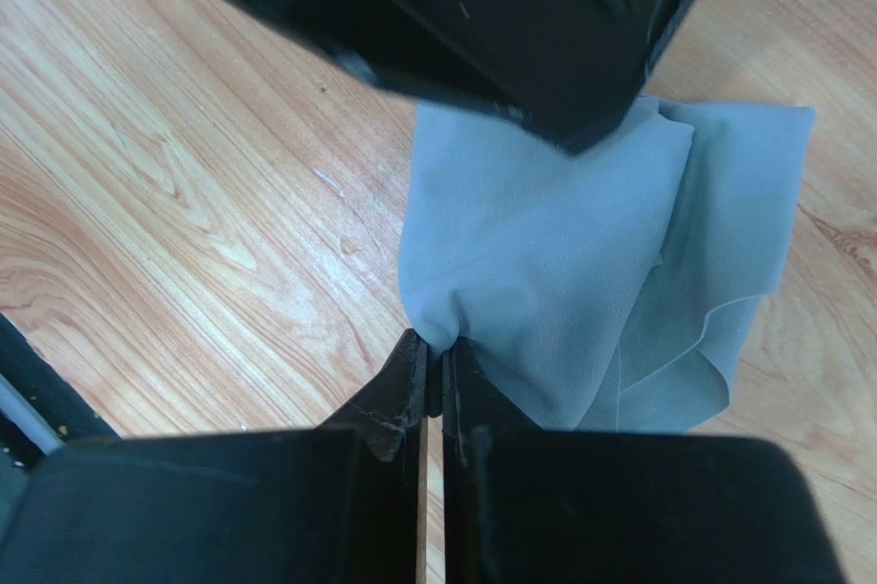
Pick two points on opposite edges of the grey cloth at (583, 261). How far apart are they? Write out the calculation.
True size ≈ 8.9 cm
Edge pixels: (400, 248), (780, 275)
Apparent size = sqrt((780 - 400)^2 + (275 - 248)^2) = 381 px
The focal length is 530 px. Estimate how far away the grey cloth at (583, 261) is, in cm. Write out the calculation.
Distance = focal length * true size / apparent size = 530 * 8.9 / 381 = 12.4 cm
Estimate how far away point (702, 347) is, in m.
0.130
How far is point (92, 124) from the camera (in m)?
0.170
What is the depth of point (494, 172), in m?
0.127
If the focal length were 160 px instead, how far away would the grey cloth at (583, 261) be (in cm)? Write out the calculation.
Distance = focal length * true size / apparent size = 160 * 8.9 / 381 = 3.7 cm
